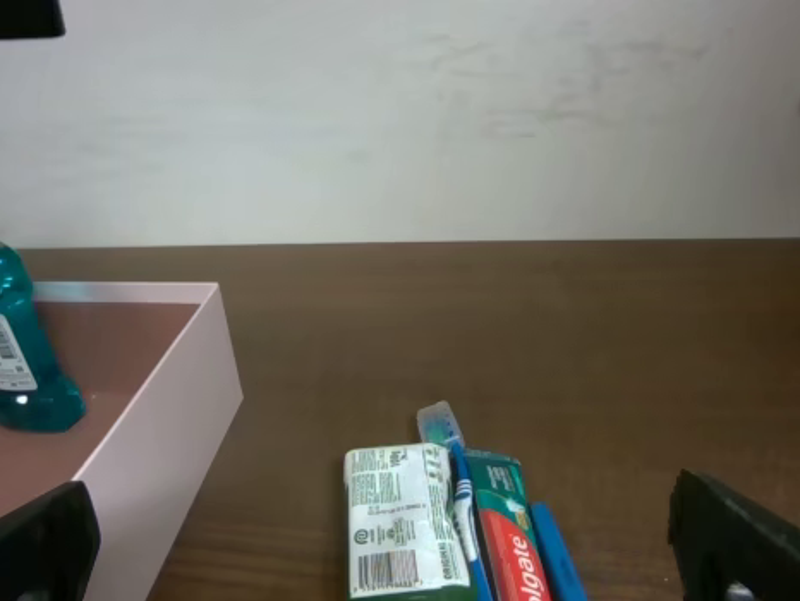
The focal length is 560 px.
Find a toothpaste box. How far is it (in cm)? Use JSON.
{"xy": [522, 589], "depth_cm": 24.2}
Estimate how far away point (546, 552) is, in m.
0.263
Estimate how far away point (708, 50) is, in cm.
50.3
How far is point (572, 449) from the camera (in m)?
0.339
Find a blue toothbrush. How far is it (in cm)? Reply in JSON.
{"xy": [438, 426], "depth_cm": 34.4}
